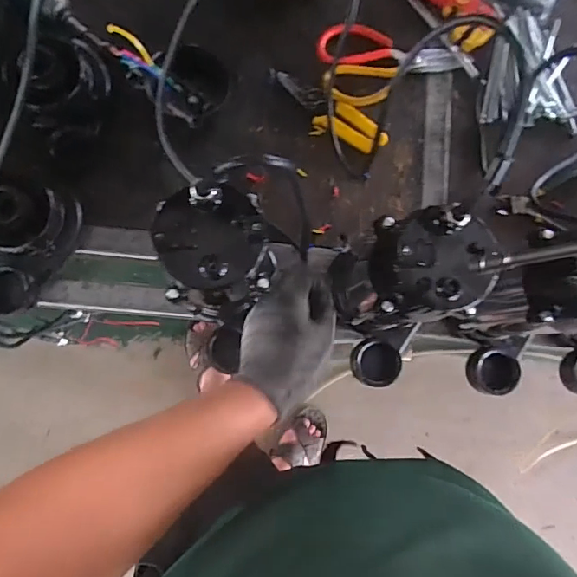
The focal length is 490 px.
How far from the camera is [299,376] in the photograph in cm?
44.0

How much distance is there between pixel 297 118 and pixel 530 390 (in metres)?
1.177

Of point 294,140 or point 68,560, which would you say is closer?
point 68,560

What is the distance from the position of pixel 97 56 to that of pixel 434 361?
3.678ft

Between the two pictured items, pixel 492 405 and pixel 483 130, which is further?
pixel 492 405

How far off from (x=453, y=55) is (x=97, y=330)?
3.419 feet

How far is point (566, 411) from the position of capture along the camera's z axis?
1389 millimetres

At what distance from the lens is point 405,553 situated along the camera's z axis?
0.862 feet

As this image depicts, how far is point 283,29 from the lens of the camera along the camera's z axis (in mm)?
637

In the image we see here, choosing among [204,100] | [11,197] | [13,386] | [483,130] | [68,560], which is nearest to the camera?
[68,560]

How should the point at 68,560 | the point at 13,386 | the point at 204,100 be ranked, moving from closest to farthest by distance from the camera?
the point at 68,560
the point at 204,100
the point at 13,386

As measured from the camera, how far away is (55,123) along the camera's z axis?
1.853 ft

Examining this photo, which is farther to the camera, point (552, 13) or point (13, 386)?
point (13, 386)

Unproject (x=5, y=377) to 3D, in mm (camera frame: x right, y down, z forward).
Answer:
(-751, 236, 1297)

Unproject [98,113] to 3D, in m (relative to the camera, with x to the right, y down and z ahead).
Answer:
(-0.229, -0.210, 0.588)

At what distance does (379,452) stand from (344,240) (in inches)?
34.47

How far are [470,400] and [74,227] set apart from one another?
45.97 inches

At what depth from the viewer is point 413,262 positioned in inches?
14.81

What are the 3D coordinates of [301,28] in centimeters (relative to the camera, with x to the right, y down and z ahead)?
(1.8, -34.6, 64.9)

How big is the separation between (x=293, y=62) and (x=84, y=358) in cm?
99.5

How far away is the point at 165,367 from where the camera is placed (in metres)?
1.348

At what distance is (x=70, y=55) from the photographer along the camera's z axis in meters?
0.559

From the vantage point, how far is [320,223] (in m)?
0.619
